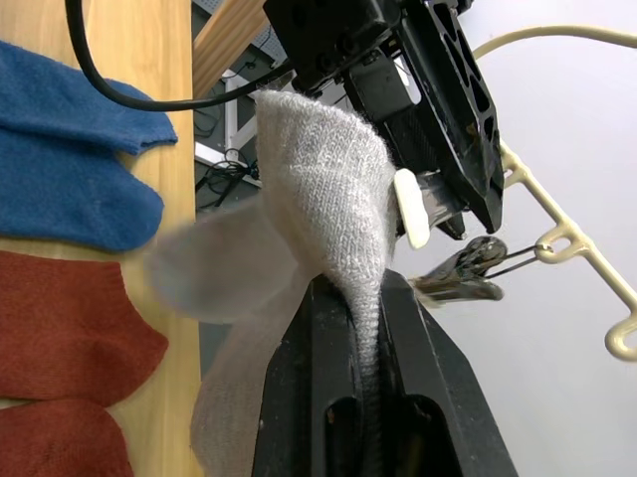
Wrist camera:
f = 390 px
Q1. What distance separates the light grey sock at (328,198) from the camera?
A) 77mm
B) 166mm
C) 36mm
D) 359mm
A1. A)

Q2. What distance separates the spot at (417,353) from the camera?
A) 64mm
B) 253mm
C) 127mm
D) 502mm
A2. A)

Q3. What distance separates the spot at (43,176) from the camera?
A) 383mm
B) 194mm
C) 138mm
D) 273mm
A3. D)

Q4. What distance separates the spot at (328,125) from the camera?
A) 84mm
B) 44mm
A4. A)

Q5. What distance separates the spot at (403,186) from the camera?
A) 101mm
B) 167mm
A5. A)

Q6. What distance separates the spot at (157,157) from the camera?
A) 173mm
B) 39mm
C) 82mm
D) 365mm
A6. D)

